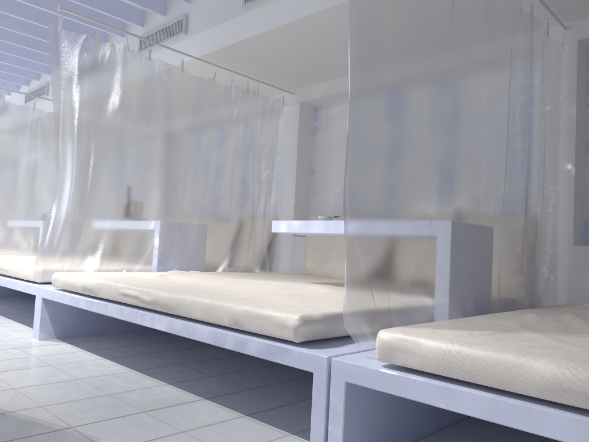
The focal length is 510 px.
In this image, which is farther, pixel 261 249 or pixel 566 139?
pixel 261 249

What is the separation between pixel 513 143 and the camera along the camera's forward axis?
2.41 meters

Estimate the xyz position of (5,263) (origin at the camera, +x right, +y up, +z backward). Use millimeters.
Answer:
(-2003, -297, -3535)

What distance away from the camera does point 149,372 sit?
7.67ft

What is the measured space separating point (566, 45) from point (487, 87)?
3.77 feet

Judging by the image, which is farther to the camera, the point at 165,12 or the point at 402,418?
the point at 165,12

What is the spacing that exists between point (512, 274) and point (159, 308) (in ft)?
5.33

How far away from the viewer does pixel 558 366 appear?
3.42 feet

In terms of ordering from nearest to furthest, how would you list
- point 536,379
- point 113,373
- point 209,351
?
point 536,379
point 113,373
point 209,351

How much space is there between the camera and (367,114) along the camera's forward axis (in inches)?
62.4

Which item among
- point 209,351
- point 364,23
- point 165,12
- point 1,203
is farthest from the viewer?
point 1,203

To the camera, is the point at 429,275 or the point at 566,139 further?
the point at 566,139

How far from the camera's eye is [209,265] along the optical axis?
3872 mm

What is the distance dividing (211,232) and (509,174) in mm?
2205

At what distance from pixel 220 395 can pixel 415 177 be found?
115 cm

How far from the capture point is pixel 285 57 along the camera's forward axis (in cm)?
375

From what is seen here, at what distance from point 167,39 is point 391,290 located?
10.7 feet

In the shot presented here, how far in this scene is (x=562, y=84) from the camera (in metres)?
2.98

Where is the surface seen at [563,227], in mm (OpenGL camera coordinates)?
(1540, -38, -2915)

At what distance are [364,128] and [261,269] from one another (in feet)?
9.12

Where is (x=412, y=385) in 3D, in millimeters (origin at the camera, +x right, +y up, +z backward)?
(290, -405, -1259)

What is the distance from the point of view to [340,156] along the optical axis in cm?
436

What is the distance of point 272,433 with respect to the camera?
1.66m
